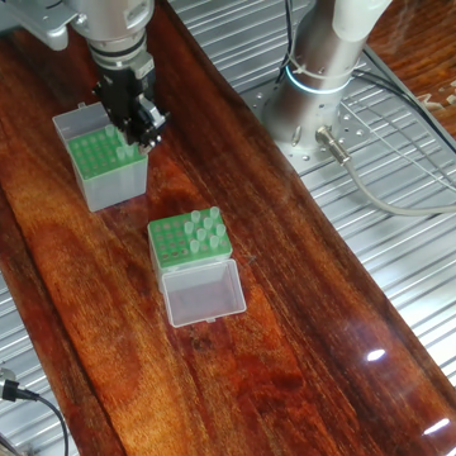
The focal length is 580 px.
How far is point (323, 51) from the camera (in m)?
0.99
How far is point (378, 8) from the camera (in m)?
0.92
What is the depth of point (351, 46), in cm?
98.3
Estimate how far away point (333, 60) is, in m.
1.01
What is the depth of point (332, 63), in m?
1.01
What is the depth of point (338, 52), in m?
0.99
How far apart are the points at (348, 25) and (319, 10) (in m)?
0.05
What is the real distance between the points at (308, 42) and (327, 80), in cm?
8.5
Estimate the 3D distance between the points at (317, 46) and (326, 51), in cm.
1.7
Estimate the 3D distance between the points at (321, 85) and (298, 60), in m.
0.06
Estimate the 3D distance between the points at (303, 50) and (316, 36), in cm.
4.4
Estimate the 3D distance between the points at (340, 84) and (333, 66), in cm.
6.0
